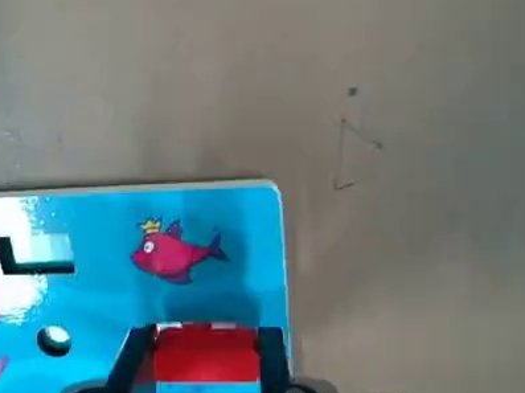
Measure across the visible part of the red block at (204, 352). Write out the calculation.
Real size ~ 1.7 cm
Edges: (204, 324), (204, 383)
Size in the image = 383 - 324 = 59 px
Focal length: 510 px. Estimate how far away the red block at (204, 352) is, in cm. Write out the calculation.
Distance = focal length * real size / size in the image = 510 * 1.7 / 59 = 14.7 cm
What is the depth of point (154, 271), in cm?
16.9
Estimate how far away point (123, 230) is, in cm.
16.6
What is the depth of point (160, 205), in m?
0.162
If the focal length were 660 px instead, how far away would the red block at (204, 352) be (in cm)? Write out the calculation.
Distance = focal length * real size / size in the image = 660 * 1.7 / 59 = 19.0 cm
